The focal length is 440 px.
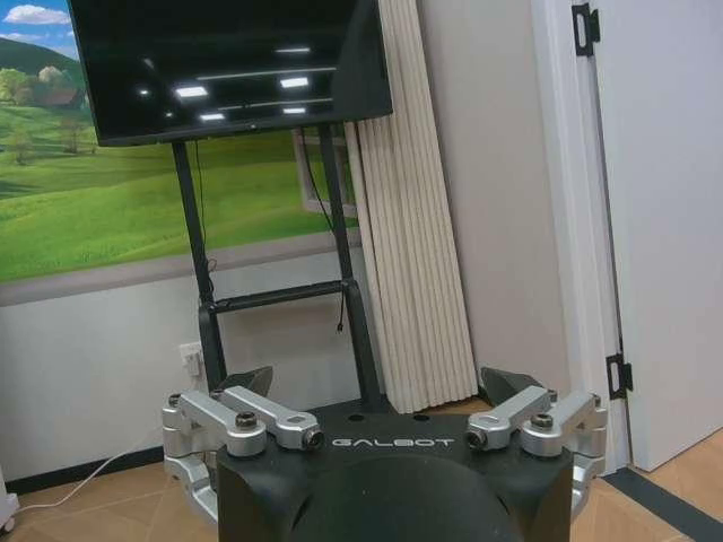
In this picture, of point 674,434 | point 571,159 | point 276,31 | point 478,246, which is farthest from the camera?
point 478,246

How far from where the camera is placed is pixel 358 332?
1556 mm

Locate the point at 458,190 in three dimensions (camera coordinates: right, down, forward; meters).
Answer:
(0.397, -0.326, 1.702)

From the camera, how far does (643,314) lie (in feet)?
3.971

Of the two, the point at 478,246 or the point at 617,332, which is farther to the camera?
the point at 478,246

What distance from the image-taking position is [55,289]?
5.191ft

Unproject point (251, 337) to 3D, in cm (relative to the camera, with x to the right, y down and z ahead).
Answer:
(-41.0, 24.8, 175.7)

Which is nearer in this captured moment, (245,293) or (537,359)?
(537,359)

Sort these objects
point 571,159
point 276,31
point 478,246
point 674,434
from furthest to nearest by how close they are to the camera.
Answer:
1. point 478,246
2. point 276,31
3. point 674,434
4. point 571,159

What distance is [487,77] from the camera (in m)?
1.393

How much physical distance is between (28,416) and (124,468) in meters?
0.389

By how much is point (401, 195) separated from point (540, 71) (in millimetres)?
670

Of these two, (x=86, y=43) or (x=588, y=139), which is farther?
(x=86, y=43)

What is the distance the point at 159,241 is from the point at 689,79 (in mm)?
1780

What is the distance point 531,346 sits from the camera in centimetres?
142.5

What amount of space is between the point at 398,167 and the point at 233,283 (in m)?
0.779

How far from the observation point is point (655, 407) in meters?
1.232

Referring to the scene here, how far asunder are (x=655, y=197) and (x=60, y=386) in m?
2.055

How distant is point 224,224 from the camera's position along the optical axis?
1698 millimetres

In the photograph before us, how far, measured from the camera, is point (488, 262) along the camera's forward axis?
1.590 metres

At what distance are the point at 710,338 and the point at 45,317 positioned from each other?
2.211 meters

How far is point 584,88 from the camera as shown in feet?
3.727

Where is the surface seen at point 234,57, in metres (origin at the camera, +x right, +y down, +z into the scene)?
(-0.389, -0.706, 1.422)
